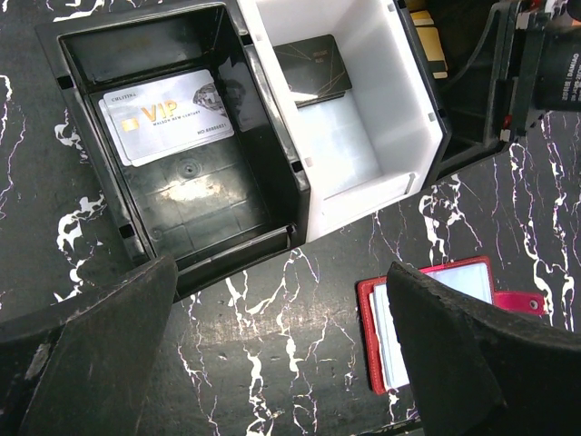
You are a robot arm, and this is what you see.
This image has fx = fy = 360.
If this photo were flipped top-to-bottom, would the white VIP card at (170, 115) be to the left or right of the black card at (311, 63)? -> left
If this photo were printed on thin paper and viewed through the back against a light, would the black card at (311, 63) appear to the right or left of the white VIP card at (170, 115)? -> left
